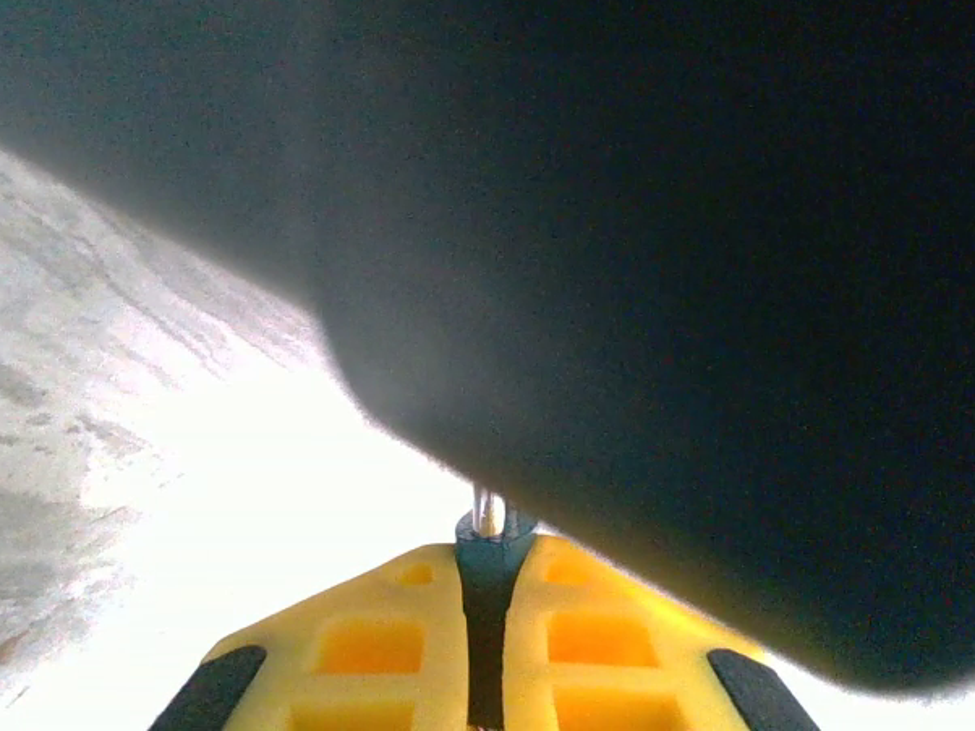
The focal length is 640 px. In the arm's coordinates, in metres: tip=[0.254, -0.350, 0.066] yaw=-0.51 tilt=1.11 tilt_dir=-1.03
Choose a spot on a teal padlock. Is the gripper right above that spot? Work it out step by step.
Teal padlock: pixel (496, 543)
Where the gripper would land: (224, 431)
Gap right in the picture ≈ 0.002 m
Gap up in the picture ≈ 0.014 m, after correcting for the viewing angle (in raw pixels, the point is below the landing spot)
Picture right, in the arm's axes = (cos(yaw), sin(yaw)) = (cos(-0.51), sin(-0.51)) = (0.873, -0.488)
Picture up, in the arm's axes = (-sin(yaw), cos(yaw)) = (0.488, 0.873)
Move = gap right × picture right + gap up × picture up = 0.002 × (0.873, -0.488) + 0.014 × (0.488, 0.873) = (0.009, 0.011) m
New position = tip + move = (0.254, -0.350) + (0.009, 0.011) = (0.263, -0.339) m
Length of the move = √(0.009² + 0.011²) = 0.014 m
Lined up (within 0.02 m)? 0.014 < 0.02, so yes
